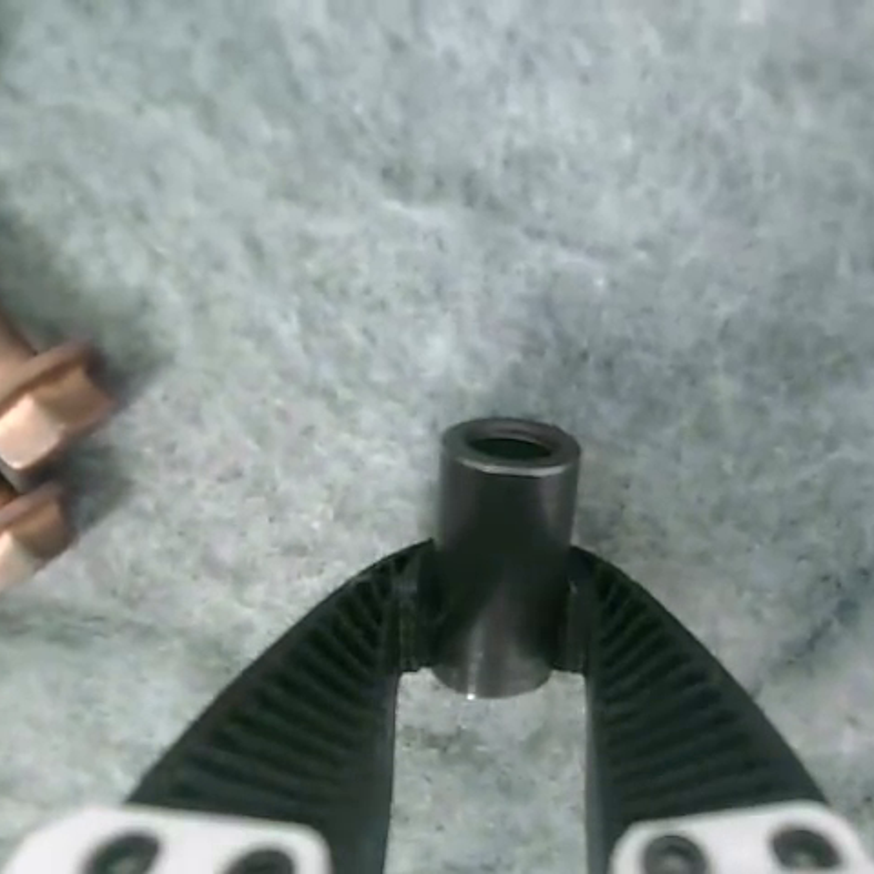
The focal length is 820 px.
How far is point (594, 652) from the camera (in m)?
0.101
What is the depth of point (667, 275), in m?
0.110
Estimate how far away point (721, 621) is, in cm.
12.6
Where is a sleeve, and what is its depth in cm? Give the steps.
Location: (507, 492)
Edges: (498, 699), (511, 417)
Size in the image = sqrt((511 - 498)**2 + (699 - 417)**2) = 282 px
Real size ~ 3.7 cm
Depth = focal length * real size / size in the image = 820 * 3.7 / 282 = 10.8 cm
